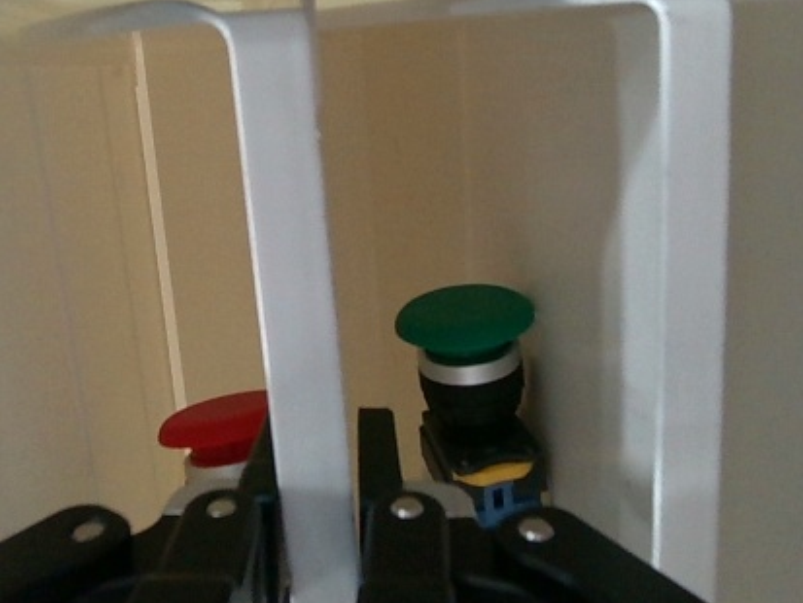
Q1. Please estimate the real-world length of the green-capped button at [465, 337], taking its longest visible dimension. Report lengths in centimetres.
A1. 3.7

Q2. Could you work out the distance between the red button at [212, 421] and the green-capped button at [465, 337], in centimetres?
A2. 6.9

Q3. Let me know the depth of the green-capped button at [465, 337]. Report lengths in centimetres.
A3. 20.2

